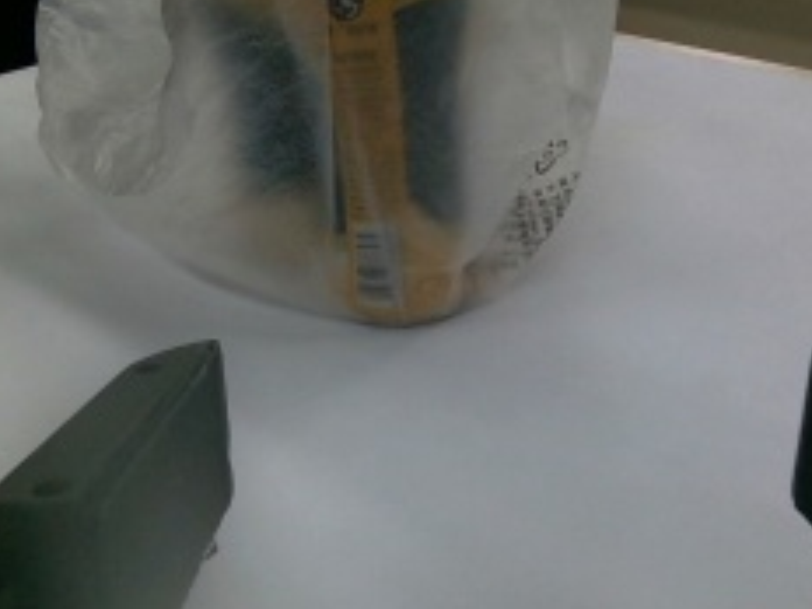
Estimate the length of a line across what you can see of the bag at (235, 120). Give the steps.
Actual span ≈ 20.7 cm
Edges: (43, 120), (593, 120)
Span in pixels = 593 - 43 = 550 px
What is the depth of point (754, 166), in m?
0.364
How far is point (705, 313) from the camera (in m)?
0.276
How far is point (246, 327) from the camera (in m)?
0.285
